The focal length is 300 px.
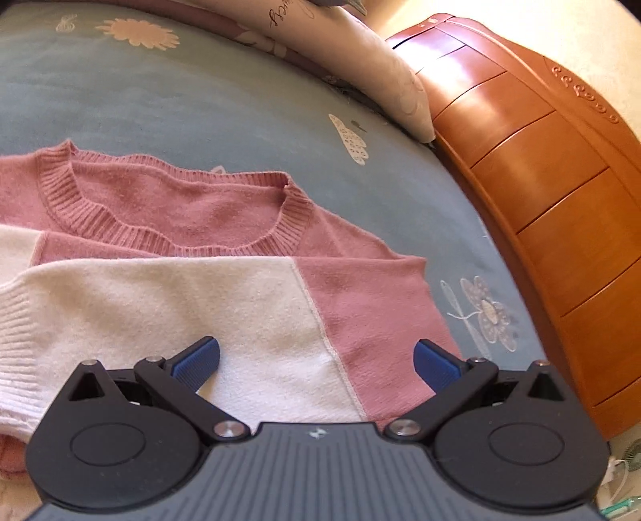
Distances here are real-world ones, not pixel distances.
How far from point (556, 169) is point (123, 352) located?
3.091 ft

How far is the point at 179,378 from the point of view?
9.5 centimetres

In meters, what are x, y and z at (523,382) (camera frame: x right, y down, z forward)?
(0.061, 0.033, 0.068)

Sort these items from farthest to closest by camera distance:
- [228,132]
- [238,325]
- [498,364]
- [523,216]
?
[523,216], [498,364], [228,132], [238,325]

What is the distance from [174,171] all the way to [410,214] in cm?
32.2

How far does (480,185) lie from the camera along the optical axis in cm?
75.0

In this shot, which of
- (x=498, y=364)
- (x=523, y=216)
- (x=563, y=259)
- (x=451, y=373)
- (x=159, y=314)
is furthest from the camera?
(x=523, y=216)

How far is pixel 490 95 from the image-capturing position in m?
0.754

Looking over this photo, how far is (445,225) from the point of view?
0.491 m

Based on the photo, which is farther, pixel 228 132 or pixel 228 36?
pixel 228 36

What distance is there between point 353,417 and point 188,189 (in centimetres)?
18.1

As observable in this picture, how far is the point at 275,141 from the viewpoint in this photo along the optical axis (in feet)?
0.976

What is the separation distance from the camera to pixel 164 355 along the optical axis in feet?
0.383

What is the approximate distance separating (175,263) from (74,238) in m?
0.059

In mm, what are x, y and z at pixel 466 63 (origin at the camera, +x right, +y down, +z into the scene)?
(575, -797, 831)

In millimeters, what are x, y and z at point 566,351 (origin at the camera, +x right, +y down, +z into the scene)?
(597, 192, 508)

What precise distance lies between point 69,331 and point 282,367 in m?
0.106

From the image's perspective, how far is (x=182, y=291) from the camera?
0.452 ft

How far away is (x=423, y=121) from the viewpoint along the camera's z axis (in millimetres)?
735

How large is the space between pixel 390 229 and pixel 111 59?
0.391 meters

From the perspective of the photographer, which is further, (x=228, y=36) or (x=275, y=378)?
(x=228, y=36)

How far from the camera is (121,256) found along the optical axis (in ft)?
0.418

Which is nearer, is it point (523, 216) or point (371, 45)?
point (371, 45)
